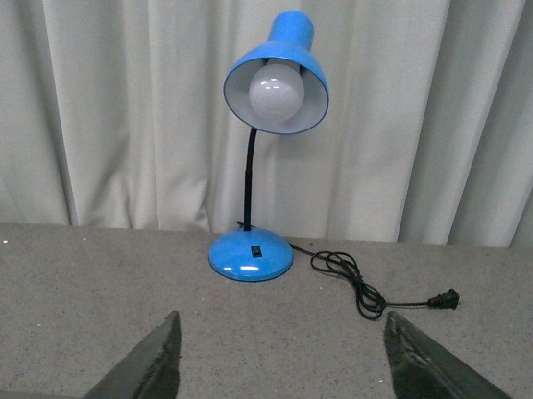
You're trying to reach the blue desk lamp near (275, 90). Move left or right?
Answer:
Right.
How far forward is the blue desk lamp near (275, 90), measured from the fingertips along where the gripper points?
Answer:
Approximately 34.1 cm.
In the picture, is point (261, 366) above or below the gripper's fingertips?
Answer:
Below.
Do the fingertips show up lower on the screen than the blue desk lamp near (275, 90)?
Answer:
Yes.
